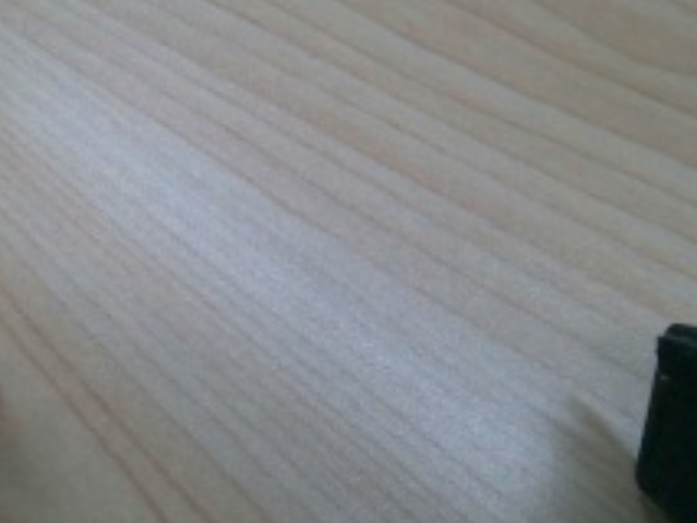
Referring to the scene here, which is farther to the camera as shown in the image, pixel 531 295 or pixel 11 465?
pixel 531 295

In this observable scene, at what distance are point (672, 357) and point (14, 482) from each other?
0.267ft

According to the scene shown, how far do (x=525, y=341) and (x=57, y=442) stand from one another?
6.8cm

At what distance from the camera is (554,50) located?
141 mm

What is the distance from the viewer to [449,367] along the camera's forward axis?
0.10m

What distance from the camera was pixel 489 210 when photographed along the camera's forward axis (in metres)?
0.12

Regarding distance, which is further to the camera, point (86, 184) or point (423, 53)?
point (423, 53)

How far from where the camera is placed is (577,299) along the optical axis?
114mm

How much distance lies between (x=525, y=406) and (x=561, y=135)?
2.00 inches

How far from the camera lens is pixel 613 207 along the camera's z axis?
124 millimetres

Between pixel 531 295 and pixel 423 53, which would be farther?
pixel 423 53

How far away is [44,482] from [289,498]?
1.28 inches

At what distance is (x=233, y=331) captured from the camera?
102 millimetres

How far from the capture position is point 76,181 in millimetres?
111

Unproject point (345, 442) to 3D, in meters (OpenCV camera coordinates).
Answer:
(-0.001, 0.025, 0.096)

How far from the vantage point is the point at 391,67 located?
0.436 ft

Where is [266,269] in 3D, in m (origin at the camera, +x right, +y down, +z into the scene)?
(-0.013, 0.001, 0.108)

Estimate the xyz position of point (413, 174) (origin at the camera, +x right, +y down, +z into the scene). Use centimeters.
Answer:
(1.0, -1.4, 12.1)

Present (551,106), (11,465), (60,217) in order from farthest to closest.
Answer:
(551,106)
(60,217)
(11,465)

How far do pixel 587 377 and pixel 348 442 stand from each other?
3.6cm

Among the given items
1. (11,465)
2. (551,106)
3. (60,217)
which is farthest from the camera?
(551,106)

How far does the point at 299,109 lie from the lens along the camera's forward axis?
0.12m

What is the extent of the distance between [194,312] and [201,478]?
2.5 cm
